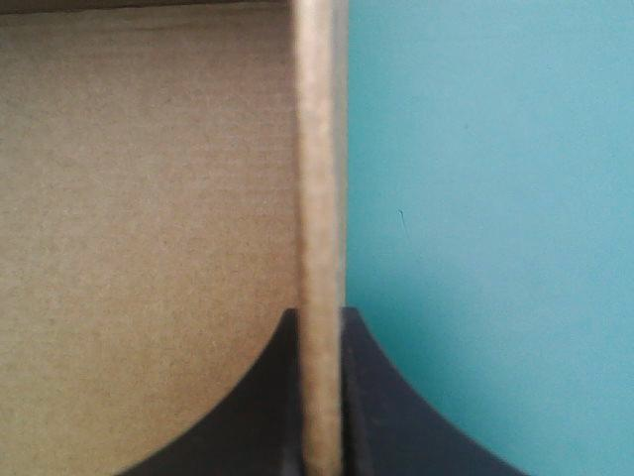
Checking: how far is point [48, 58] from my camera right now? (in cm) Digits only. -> 15.5
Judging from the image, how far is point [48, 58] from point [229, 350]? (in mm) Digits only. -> 108
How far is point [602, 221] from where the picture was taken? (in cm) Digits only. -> 34.3
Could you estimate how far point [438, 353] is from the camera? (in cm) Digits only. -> 34.5
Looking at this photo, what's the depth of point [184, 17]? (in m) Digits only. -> 0.152
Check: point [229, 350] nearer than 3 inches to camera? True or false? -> false
